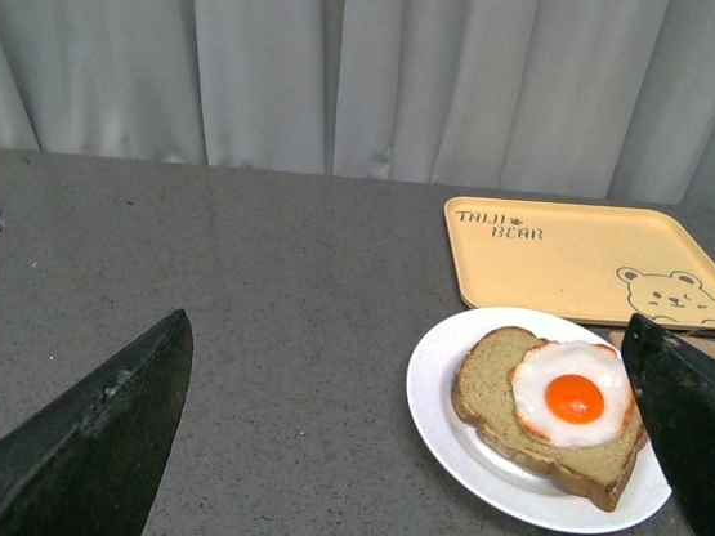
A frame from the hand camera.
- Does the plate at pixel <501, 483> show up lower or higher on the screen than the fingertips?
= lower
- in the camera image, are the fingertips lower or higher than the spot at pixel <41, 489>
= higher
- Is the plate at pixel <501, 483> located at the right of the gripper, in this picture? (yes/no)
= yes
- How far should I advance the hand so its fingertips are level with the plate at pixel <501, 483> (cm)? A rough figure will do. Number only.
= 14
